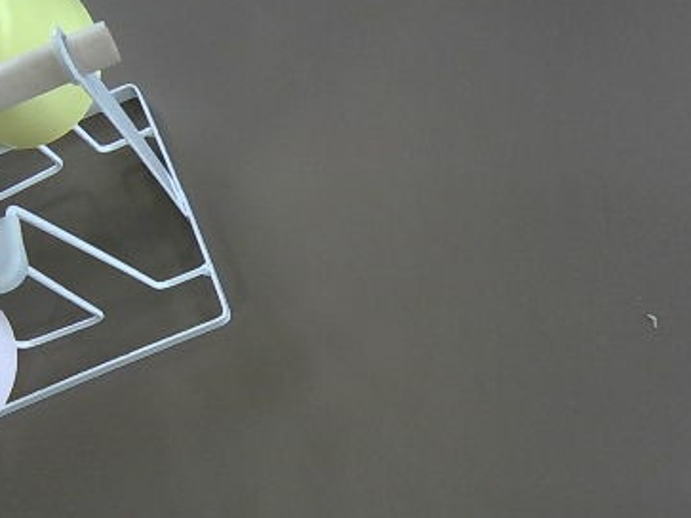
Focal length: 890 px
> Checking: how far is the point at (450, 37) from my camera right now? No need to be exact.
around 471 mm
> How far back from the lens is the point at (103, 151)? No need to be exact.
around 454 mm
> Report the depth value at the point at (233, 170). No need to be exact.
around 457 mm
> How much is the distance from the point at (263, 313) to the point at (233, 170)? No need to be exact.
around 76 mm
